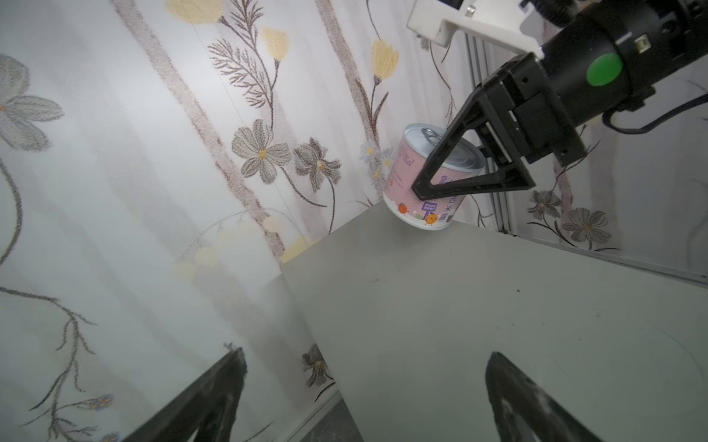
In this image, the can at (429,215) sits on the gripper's right.
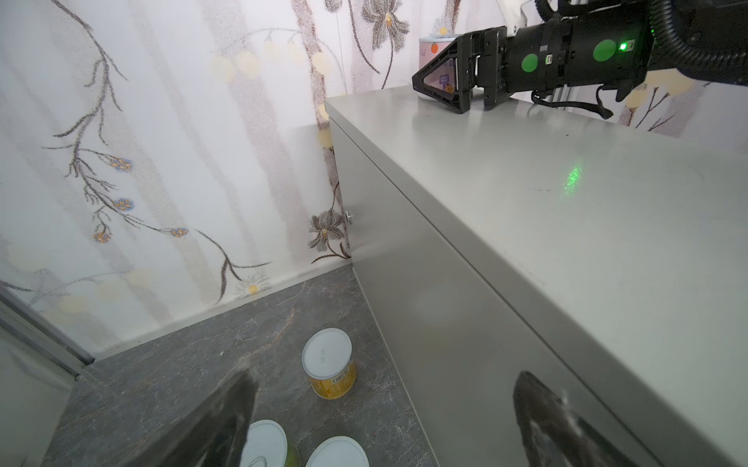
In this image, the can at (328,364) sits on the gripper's left.
